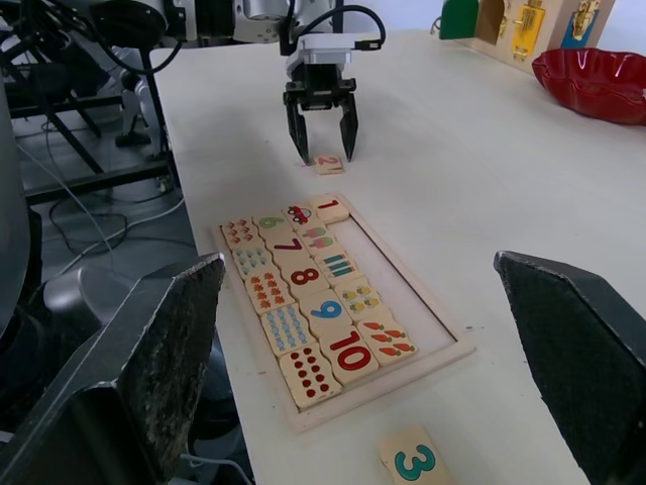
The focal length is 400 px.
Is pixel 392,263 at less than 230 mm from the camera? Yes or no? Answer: No
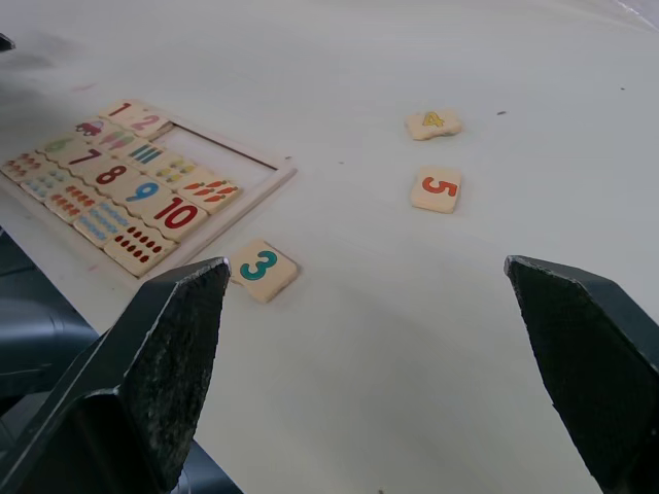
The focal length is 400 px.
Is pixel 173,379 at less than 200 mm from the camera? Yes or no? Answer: Yes
